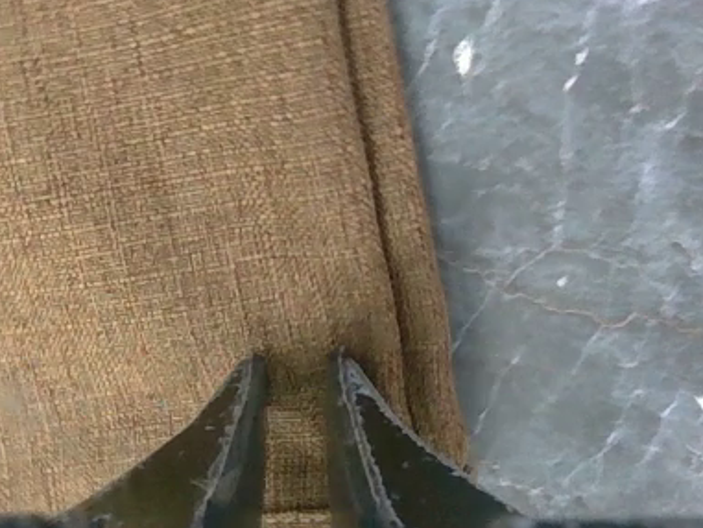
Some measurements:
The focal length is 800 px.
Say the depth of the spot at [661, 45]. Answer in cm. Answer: Roughly 14.3 cm.
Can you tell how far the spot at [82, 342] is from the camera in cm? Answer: Approximately 15.2 cm.
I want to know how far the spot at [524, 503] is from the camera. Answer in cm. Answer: The depth is 16.0 cm.
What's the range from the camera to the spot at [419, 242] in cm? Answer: I'd say 14.8 cm.
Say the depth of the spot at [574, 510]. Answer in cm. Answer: 16.0 cm.
